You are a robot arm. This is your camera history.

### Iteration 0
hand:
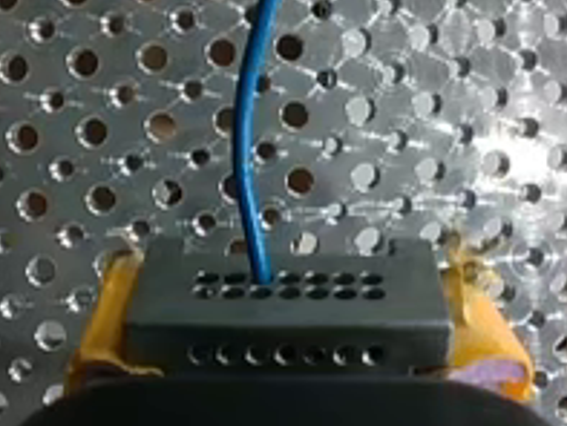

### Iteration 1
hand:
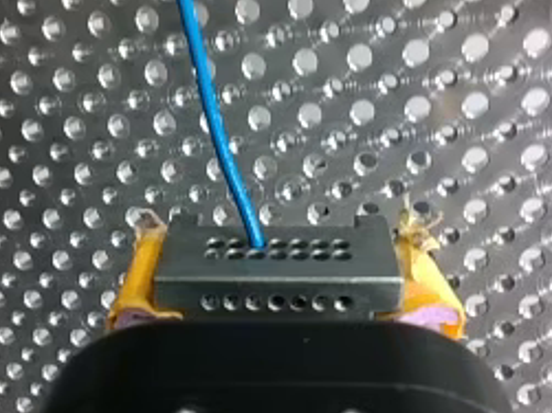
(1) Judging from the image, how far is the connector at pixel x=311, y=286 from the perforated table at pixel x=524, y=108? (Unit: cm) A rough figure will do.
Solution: 14cm.
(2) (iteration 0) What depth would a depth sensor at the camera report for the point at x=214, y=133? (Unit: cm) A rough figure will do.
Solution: 26cm.
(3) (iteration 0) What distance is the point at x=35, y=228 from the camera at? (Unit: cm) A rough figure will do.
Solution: 26cm.
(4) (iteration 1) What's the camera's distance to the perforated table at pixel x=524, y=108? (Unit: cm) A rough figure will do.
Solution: 23cm.
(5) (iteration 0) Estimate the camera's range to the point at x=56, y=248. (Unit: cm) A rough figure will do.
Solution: 26cm.
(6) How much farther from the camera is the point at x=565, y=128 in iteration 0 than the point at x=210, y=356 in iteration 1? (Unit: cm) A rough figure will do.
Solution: 18cm.
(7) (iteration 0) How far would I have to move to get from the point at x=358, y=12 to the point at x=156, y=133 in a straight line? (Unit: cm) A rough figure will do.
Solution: 7cm.
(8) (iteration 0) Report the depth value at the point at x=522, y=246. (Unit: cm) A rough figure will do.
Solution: 27cm.
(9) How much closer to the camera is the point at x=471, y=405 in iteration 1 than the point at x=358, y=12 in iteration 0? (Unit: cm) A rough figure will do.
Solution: 18cm.
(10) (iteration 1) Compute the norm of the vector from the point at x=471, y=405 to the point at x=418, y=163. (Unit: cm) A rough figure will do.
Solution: 18cm.
